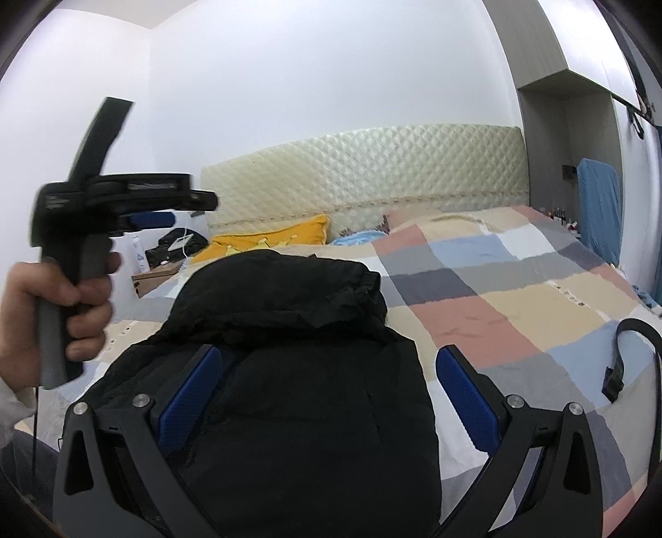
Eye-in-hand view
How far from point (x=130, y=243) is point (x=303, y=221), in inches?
That's roughly 43.0 in.

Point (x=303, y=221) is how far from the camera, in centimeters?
The camera is 121.8 cm from point (x=303, y=221).

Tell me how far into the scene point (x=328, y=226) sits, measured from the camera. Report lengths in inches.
It's roughly 46.5 in from the lens.

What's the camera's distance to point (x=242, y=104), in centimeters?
It's 113.6 cm away.

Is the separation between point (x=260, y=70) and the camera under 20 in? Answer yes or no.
No

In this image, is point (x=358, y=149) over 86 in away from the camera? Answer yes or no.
No

